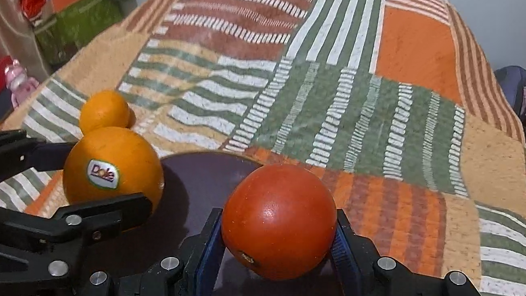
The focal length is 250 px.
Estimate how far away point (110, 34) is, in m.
0.295
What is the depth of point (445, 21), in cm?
29.6
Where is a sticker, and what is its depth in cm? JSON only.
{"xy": [102, 174], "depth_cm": 10.6}
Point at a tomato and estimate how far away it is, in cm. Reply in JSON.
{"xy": [279, 218], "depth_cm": 8.6}
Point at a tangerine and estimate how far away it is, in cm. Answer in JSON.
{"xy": [106, 108], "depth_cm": 21.7}
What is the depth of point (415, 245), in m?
0.143
